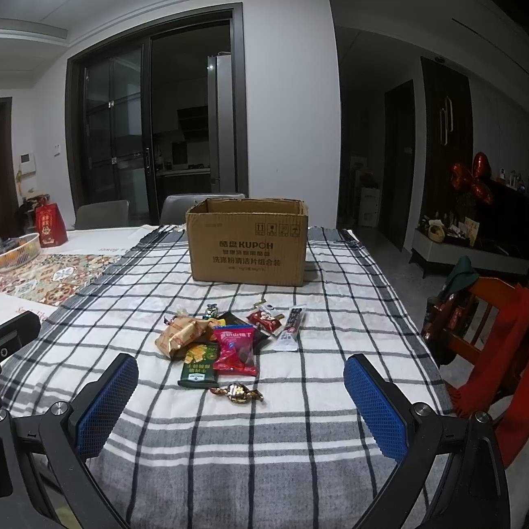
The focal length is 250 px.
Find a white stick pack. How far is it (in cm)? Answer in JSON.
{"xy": [291, 328], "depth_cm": 36.8}
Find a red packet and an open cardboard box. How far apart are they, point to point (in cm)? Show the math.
Red packet: pixel (264, 320), depth ≈ 38.9 cm
Open cardboard box: pixel (247, 246), depth ≈ 47.8 cm
Offset across the image ≈ 12.9 cm
Depth offset = 47.8 − 38.9 = 8.9 cm
Distance = √(offset across the image² + depth offset²) = √(12.9² + 8.9²) = 15.7 cm
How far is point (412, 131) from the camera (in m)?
1.952
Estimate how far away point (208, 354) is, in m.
0.335
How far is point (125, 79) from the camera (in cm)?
134.6
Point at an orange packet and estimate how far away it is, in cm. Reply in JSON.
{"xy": [179, 335], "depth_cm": 33.7}
